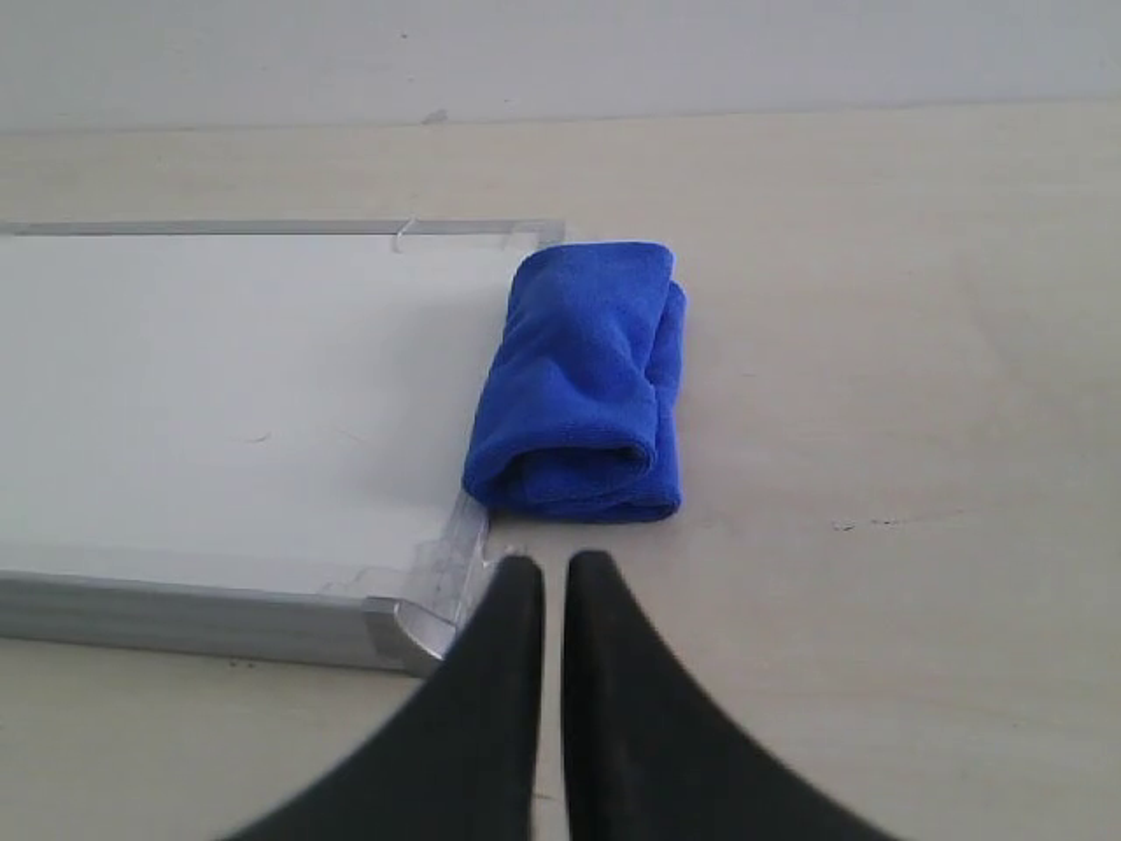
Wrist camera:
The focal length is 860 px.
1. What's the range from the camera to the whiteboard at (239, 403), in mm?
417 mm
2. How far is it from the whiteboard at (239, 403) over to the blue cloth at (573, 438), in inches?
7.3 in
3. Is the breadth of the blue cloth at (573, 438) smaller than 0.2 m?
yes
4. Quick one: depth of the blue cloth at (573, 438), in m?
0.323 m
